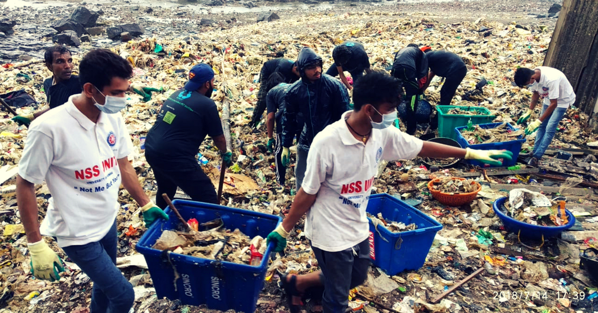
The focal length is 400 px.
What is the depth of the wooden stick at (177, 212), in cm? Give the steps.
Edge pixels: (162, 193), (190, 230)
Real size ≈ 33.0 cm
Size in pixels = sqrt((190 - 162)^2 + (230 - 193)^2) = 46 px
Distance from the camera = focal length * real size / size in pixels = 400 * 33.0 / 46 = 287.0 cm
